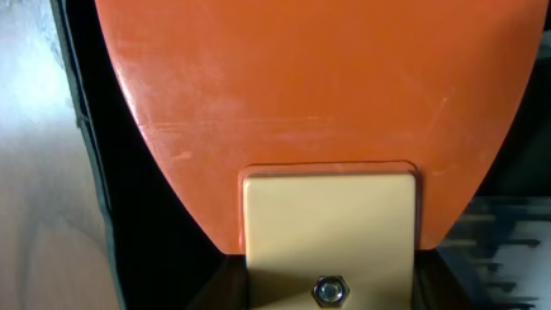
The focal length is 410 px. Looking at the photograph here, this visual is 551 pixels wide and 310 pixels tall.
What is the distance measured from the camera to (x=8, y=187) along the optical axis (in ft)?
0.649

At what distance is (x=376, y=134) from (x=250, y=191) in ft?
0.088

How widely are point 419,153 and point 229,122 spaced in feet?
0.123

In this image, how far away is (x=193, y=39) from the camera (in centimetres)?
7.6

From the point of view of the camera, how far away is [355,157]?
3.14 inches

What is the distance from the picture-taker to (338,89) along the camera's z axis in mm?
76

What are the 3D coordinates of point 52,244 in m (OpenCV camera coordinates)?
(-0.105, 0.042, 0.203)

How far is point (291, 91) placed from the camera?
77 mm

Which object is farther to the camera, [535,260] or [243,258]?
[535,260]

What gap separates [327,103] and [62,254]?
17.7 centimetres

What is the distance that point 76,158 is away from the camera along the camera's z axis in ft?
0.620

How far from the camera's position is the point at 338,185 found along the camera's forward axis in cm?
7.9

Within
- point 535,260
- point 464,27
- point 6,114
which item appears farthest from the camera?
point 6,114

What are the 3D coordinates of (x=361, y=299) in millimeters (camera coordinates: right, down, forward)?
(17, 29, 83)

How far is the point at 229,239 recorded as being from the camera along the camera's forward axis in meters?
0.086

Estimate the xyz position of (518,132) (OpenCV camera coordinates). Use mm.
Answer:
(96, -9, 157)

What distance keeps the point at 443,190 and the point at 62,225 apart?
0.590ft

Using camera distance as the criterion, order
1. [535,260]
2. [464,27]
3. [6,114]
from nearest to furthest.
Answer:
[464,27], [535,260], [6,114]

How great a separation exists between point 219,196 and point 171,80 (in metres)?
0.025

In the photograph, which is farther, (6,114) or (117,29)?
(6,114)

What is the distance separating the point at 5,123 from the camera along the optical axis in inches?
7.45

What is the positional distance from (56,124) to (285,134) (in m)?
0.146

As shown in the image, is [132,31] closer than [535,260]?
Yes
